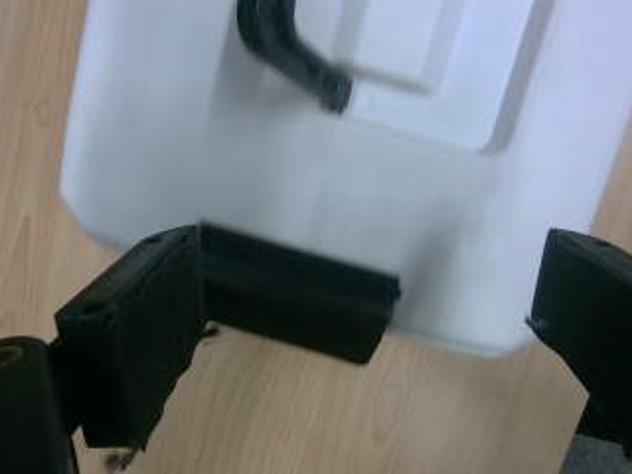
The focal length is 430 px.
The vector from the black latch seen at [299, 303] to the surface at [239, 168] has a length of 5 centimetres.
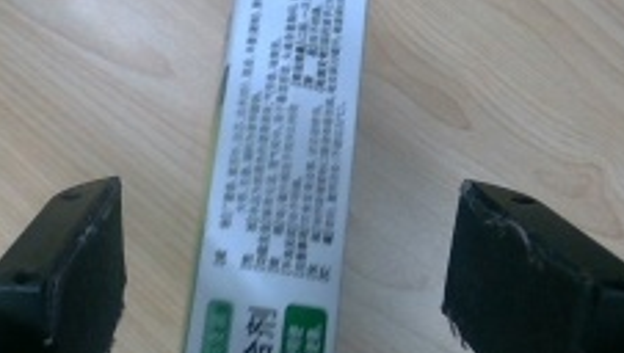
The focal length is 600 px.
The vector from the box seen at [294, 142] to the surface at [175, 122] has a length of 10 centimetres.
